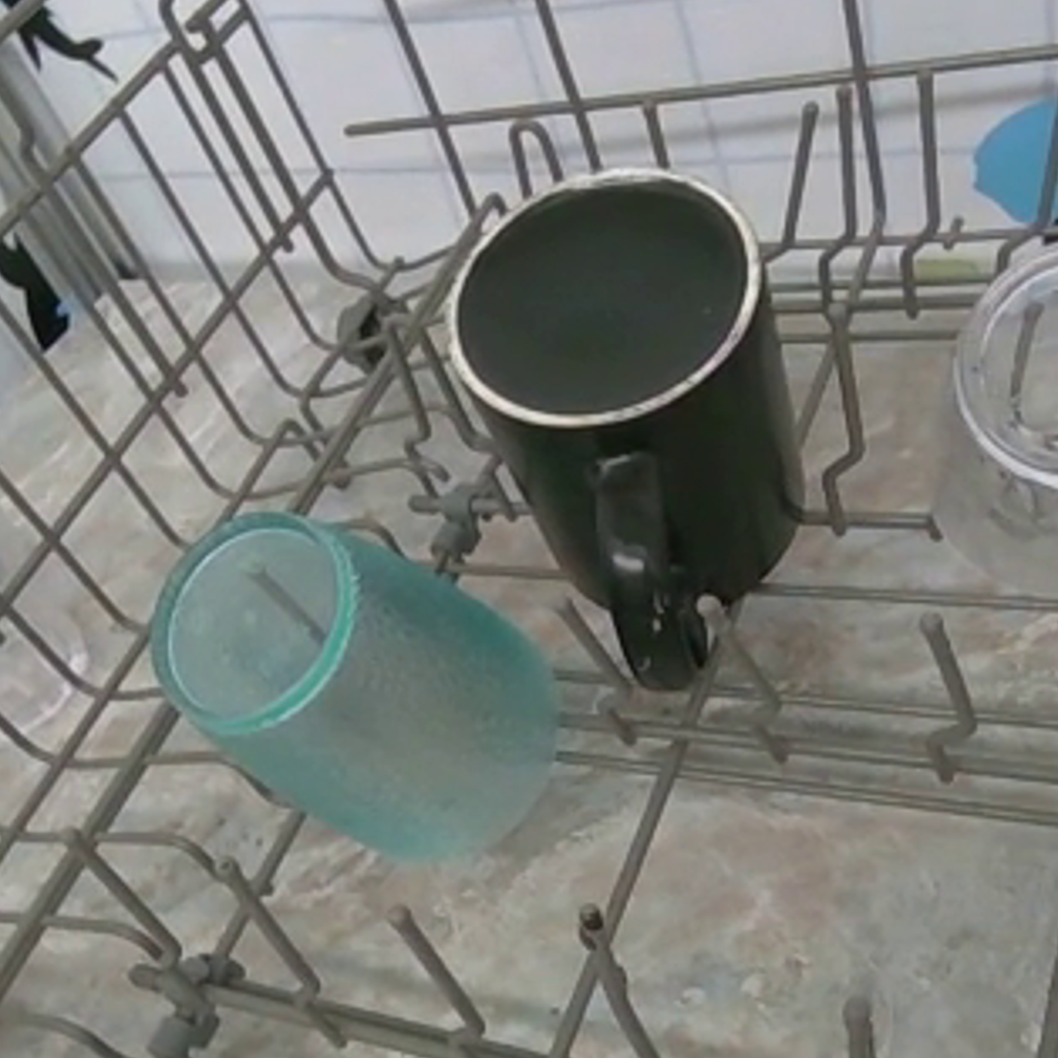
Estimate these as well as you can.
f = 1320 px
Question: Suppose someone exchanges the positions of the teal cup and the black mug; where would the teal cup sit relative to the black mug in the photo, left or right?
Answer: Right

Question: If the black mug were exchanged with the teal cup, would the black mug have to travel leftward in the camera's view?
Answer: Yes

Question: Ranking the objects by how close they appear to the image's bottom edge, closest first, does the teal cup rank above the black mug?
Answer: Yes

